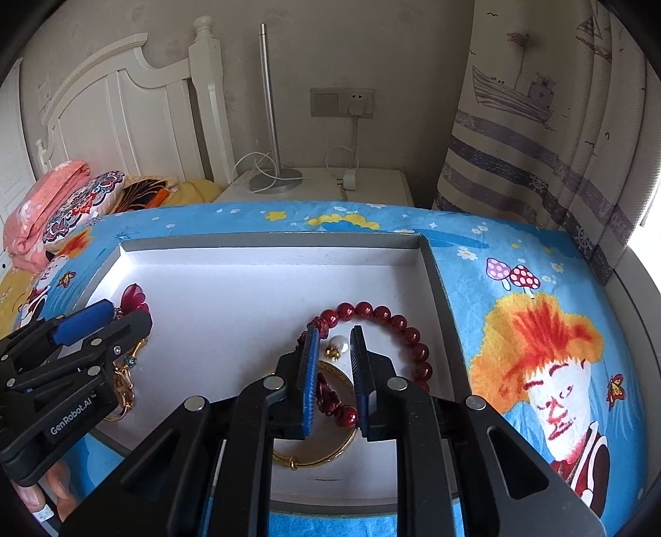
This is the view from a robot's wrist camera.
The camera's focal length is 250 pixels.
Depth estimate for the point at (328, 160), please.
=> Roughly 71.6 cm.
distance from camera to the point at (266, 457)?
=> About 4.9 cm.
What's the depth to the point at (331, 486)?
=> That's 9.1 cm.
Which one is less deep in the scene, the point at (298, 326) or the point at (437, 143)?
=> Pretty sure it's the point at (298, 326).
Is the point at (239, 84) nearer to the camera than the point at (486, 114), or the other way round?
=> The point at (486, 114), by the look of it.
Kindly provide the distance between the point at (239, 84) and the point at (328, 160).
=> Around 37.4 cm, point to point.
